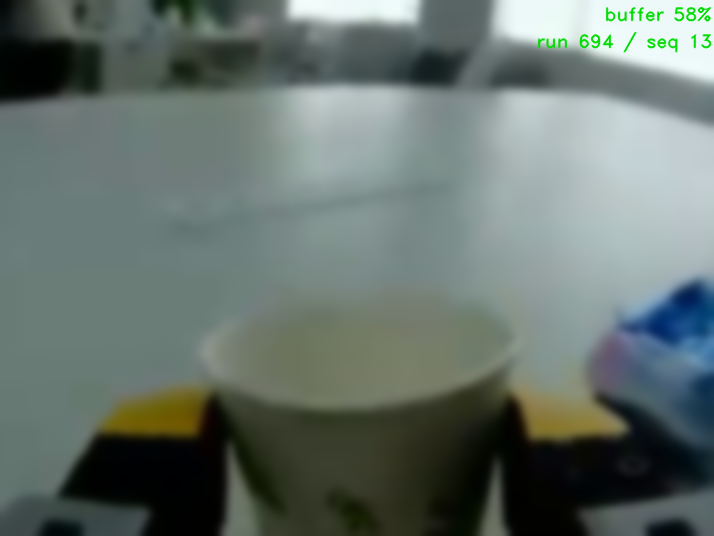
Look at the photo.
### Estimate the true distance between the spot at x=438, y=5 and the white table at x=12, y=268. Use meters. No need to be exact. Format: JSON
{"answer_m": 3.2}

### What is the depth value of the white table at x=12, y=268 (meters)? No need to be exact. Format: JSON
{"answer_m": 0.3}

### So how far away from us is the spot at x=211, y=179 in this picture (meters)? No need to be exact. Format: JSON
{"answer_m": 0.4}

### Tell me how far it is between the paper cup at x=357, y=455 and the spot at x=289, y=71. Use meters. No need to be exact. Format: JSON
{"answer_m": 2.8}

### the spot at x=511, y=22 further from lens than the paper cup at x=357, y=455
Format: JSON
{"answer": true}

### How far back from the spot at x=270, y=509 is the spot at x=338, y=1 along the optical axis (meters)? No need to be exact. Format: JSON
{"answer_m": 3.6}

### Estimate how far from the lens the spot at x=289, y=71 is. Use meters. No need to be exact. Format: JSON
{"answer_m": 2.6}

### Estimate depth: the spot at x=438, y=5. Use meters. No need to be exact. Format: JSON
{"answer_m": 2.9}

